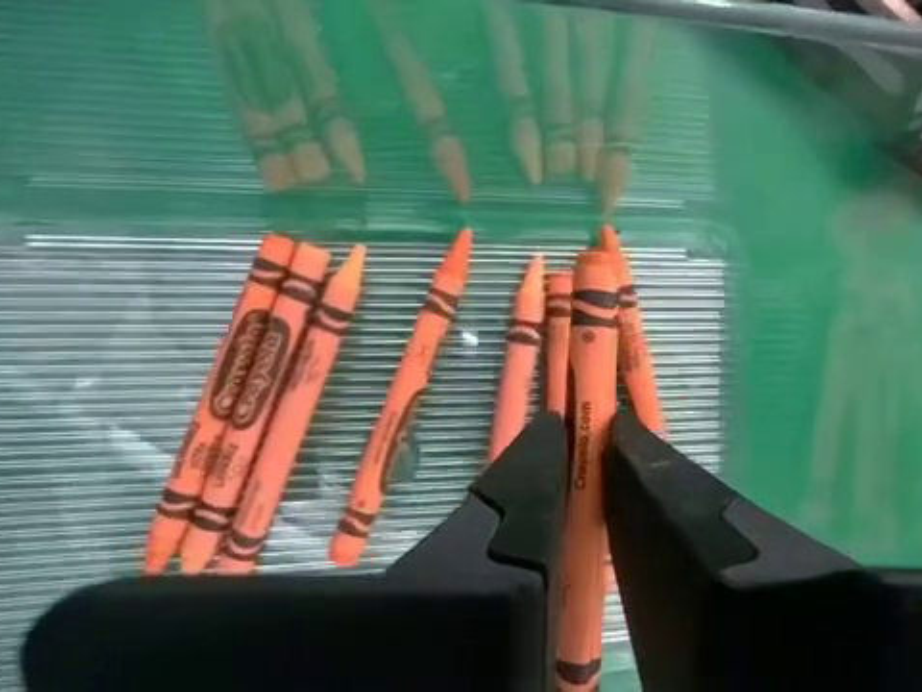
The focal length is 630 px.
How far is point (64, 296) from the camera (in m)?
0.16
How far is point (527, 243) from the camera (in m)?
0.18
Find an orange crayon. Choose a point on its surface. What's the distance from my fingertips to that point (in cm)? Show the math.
Where the fingertips would meet: pixel (596, 448), depth ≈ 10.9 cm
Orange crayon: pixel (367, 496), depth ≈ 16.5 cm
Forward = object depth - fingertip depth = 16.5 - 10.9 = 5.6 cm
Right of the fingertips ≈ -5.5 cm
Down from the fingertips ≈ 2.3 cm
Distance = sqrt(forward^2 + right^2 + down^2) = sqrt(5.6^2 + (-5.5)^2 + 2.3^2) = 8.2 cm
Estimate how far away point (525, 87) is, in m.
0.18
